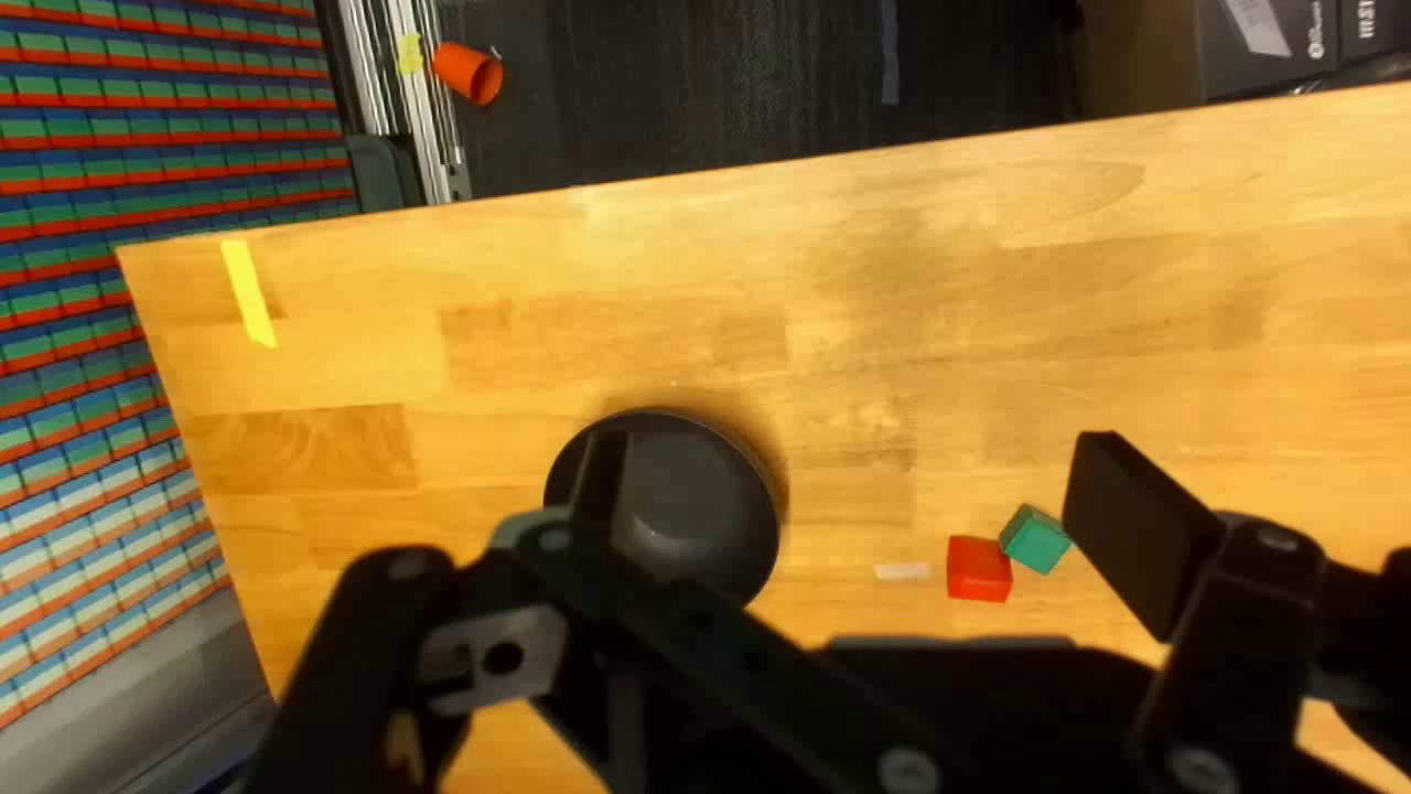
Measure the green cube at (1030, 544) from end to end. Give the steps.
Actual size ≈ 3.8 cm
Endpoints: (1020, 561), (1050, 516)
Size in pixels = √((1050 − 1020)² + (561 − 516)²) = 54 px
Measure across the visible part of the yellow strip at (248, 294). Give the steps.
Actual size ≈ 8.8 cm
Endpoints: (231, 241), (264, 344)
Size in pixels = √((264 − 231)² + (344 − 241)²) = 108 px
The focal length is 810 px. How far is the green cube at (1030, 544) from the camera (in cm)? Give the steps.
Distance from the camera = focal length × actual size ÷ size in pixels = 810 × 3.8 ÷ 54 = 57.0 cm
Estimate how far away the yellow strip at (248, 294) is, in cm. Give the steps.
Distance from the camera = focal length × actual size ÷ size in pixels = 810 × 8.8 ÷ 108 = 66.0 cm
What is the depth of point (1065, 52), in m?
1.257
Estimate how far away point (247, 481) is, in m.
0.748
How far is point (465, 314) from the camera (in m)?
0.637
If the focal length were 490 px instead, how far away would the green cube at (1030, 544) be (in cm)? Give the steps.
Distance from the camera = focal length × actual size ÷ size in pixels = 490 × 3.8 ÷ 54 = 34.5 cm
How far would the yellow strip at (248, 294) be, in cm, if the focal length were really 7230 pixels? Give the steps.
Distance from the camera = focal length × actual size ÷ size in pixels = 7230 × 8.8 ÷ 108 = 589.1 cm
